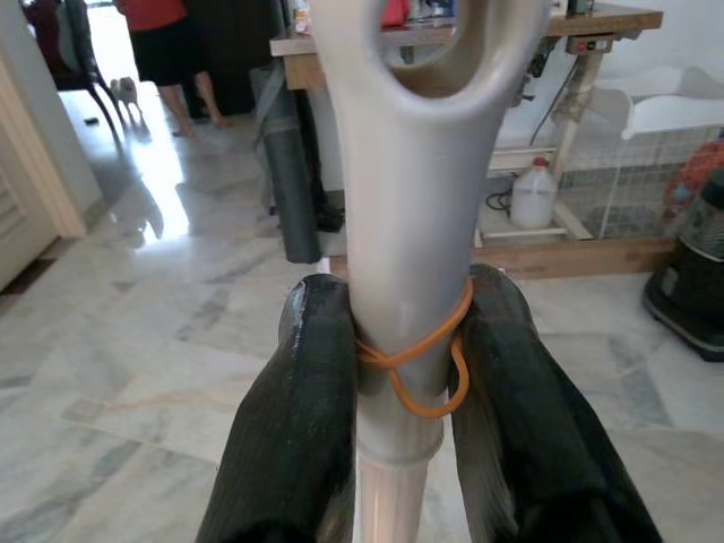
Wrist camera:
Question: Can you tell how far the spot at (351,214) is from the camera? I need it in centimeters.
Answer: 7.0cm

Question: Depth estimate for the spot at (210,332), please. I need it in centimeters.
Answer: 125.2cm

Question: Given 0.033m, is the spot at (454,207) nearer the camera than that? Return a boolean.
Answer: False

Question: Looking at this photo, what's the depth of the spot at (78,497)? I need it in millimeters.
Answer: 895mm

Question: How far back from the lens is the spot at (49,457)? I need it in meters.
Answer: 0.963m

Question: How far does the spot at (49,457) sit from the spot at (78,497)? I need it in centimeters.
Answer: 13.5cm

